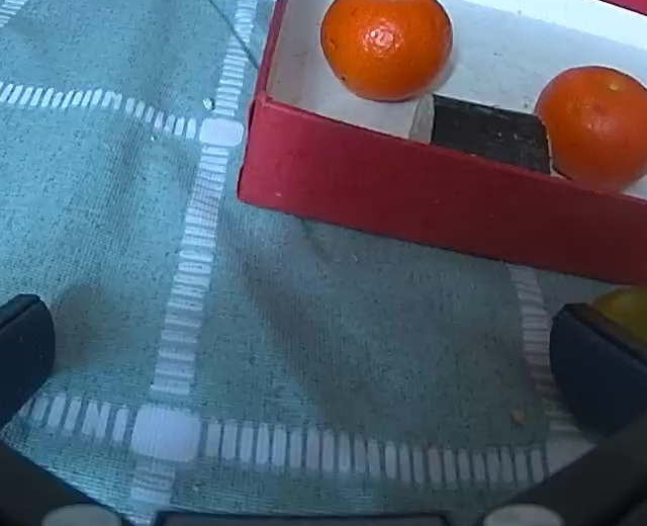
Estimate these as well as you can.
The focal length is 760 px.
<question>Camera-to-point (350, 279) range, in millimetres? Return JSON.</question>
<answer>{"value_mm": 195}</answer>
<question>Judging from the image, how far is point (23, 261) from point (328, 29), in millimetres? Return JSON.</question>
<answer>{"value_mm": 131}</answer>
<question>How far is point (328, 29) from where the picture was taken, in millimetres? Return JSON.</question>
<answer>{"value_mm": 245}</answer>
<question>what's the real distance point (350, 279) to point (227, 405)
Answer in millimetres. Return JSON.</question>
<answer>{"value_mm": 52}</answer>
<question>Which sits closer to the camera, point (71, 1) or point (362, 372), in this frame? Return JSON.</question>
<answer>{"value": "point (362, 372)"}</answer>
